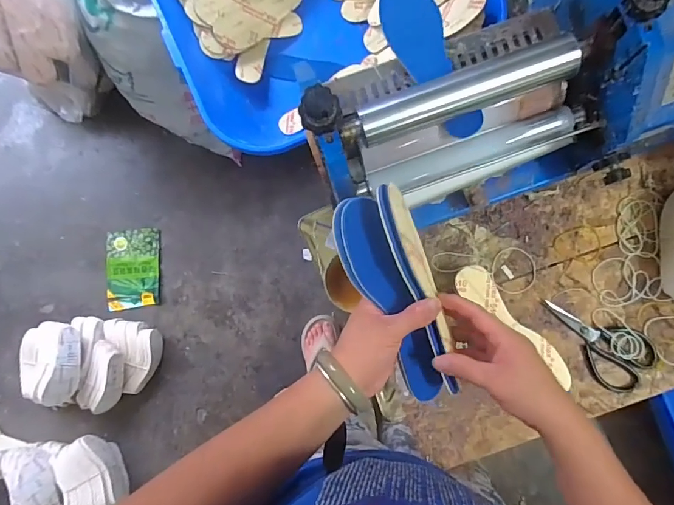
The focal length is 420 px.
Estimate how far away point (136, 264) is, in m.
1.37
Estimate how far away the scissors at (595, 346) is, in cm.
63.3
